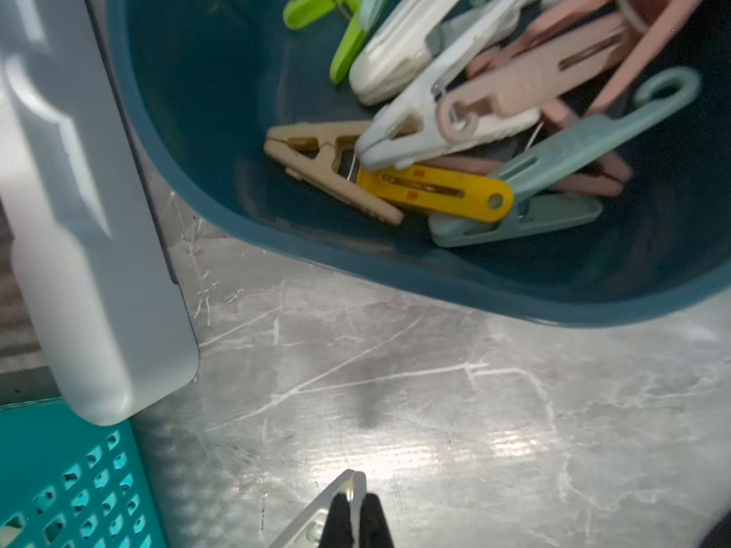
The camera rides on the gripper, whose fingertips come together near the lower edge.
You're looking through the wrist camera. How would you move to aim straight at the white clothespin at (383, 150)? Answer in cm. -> right by 0.7cm; up by 8.0cm
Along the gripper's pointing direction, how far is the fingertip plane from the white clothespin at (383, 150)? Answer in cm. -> ~6.0cm
